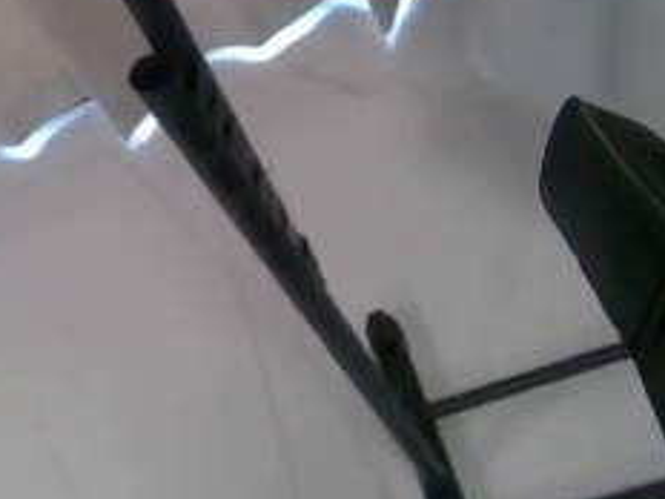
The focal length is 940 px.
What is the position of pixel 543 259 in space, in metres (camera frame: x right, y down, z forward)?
(0.231, 0.009, 1.154)

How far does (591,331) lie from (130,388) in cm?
54.4

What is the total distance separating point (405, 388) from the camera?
1.09 meters

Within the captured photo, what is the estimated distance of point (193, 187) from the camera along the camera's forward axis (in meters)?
1.32

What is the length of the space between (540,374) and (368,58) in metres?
0.51

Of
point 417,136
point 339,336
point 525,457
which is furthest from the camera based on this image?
point 417,136

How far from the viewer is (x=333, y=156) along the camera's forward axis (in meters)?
1.29

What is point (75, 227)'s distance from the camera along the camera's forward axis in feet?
4.37

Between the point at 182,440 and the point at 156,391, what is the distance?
75 millimetres

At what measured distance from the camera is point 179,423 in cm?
115.4

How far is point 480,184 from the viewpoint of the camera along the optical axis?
1.22 meters

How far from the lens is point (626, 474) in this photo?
1.03 m

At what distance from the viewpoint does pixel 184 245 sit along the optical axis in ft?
4.18

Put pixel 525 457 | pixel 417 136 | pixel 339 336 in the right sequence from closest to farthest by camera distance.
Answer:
pixel 339 336, pixel 525 457, pixel 417 136

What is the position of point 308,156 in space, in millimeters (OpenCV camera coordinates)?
(-37, -128, 1299)

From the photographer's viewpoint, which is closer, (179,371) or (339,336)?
(339,336)

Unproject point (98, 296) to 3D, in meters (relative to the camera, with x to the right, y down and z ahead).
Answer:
(-0.322, 0.068, 1.264)

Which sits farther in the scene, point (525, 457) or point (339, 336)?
point (525, 457)

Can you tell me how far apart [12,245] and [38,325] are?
15.3 cm

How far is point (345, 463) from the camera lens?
3.585ft

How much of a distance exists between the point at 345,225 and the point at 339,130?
0.15 metres

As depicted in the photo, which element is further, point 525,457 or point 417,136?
point 417,136

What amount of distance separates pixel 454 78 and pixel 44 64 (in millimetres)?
579
